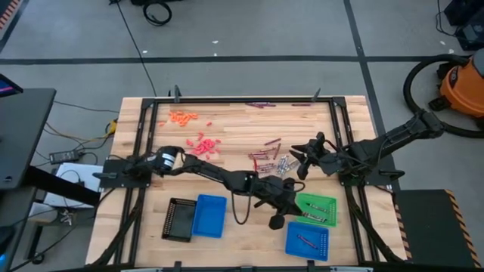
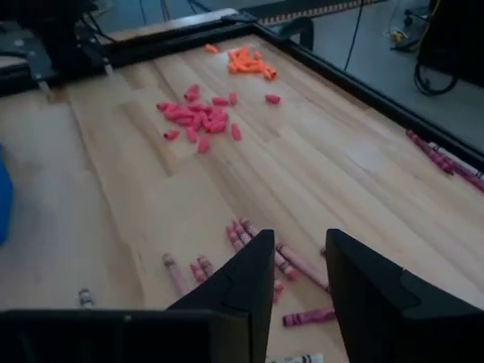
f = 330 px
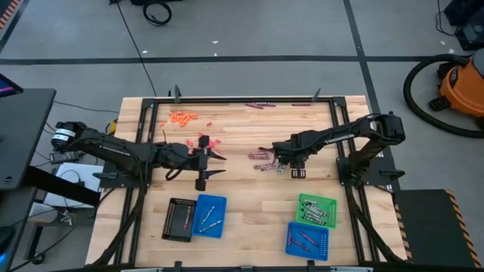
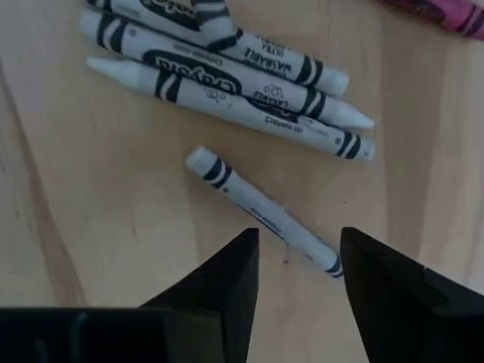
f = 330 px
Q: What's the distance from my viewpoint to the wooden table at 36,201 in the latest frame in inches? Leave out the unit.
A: 4.4
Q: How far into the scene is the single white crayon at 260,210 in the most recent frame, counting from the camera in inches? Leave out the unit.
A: 4.5
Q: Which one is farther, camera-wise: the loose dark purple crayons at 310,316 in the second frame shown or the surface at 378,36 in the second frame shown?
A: surface at 378,36 in the second frame shown
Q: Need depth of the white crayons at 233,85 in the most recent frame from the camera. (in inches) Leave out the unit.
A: 3.8
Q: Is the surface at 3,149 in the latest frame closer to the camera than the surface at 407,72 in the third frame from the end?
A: Yes
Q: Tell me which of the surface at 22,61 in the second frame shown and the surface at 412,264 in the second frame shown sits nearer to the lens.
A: surface at 412,264 in the second frame shown
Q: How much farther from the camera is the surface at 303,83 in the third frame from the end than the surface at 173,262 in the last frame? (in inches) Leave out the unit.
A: 16.5
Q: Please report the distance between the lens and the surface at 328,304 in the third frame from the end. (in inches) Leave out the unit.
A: 10.7
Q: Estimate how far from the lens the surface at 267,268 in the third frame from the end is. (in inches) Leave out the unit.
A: 3.0
